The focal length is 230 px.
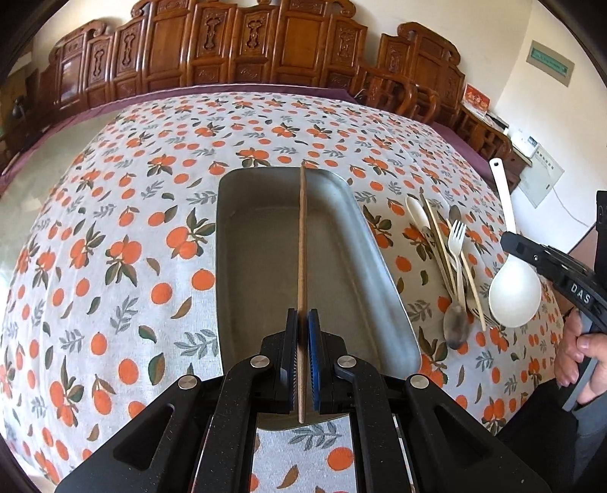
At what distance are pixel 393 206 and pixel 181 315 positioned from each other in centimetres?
29.0

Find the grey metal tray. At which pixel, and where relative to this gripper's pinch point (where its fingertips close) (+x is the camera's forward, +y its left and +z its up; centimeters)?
(247,265), offset (7.8, 5.1, 2.8)

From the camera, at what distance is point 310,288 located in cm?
20.7

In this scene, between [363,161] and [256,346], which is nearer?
[256,346]

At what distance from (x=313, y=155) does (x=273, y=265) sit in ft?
0.71

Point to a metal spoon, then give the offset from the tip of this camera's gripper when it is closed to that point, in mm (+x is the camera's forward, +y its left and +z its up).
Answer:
[455,325], offset (78, -167, -39)

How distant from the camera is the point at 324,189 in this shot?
0.24m

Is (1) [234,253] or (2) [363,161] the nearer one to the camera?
(1) [234,253]

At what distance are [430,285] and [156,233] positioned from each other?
0.31 metres

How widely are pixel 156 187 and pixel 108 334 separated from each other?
19.0 cm

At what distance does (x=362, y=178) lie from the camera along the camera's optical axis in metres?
0.33

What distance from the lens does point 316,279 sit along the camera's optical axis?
0.21 meters

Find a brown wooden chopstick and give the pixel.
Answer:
(302,235)

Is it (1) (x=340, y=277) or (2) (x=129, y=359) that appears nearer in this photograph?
(2) (x=129, y=359)

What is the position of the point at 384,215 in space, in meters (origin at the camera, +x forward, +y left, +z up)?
(0.289, -0.107, 0.056)

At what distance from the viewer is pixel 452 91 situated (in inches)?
41.47

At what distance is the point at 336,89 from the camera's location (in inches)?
40.04

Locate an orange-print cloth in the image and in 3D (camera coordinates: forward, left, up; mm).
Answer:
(113,227), at (203, 219, 36)

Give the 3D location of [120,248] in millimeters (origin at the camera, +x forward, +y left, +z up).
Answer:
(190, 192, 10)

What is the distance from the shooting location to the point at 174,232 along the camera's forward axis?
216 mm

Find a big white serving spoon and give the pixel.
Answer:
(513, 292)

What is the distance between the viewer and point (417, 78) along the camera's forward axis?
3.283 ft
